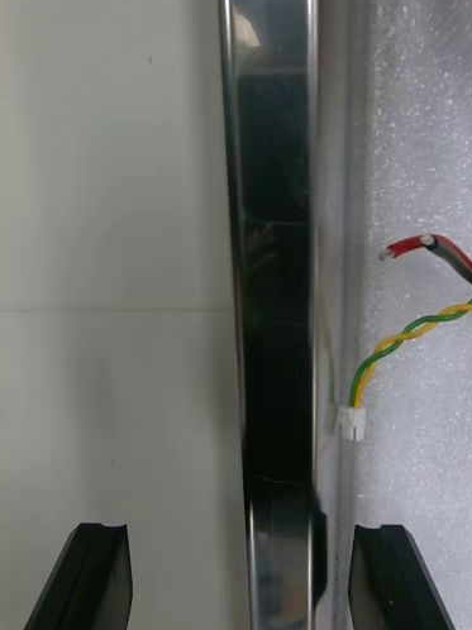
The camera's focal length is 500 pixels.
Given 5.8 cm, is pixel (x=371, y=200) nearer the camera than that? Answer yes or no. no
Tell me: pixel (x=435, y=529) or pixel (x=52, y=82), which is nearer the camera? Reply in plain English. It's pixel (x=52, y=82).
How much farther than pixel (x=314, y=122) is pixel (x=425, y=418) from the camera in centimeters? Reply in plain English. Roughly 3.8 cm farther from the camera.
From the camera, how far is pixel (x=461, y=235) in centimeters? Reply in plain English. It's roughly 8.9 cm from the lens.
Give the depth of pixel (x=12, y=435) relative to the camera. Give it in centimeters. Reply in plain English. Estimated at 12.3 cm.
